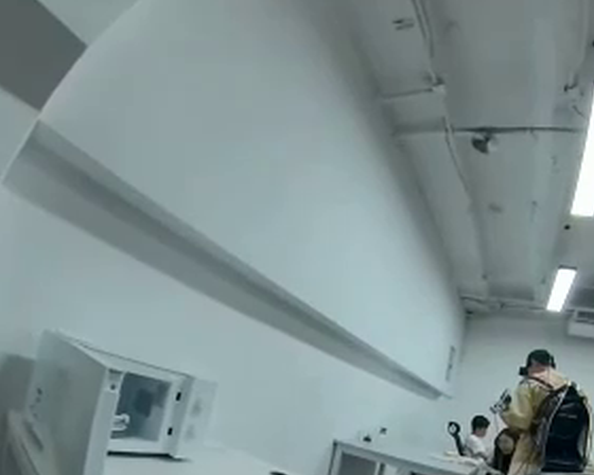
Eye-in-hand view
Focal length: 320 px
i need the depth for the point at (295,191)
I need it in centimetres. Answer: 162.7 cm
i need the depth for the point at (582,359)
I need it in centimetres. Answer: 329.2 cm
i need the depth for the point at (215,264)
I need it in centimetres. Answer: 144.3 cm
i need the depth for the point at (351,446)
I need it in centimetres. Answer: 188.8 cm
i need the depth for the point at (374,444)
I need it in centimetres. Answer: 213.5 cm
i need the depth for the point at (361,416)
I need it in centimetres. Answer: 228.3 cm
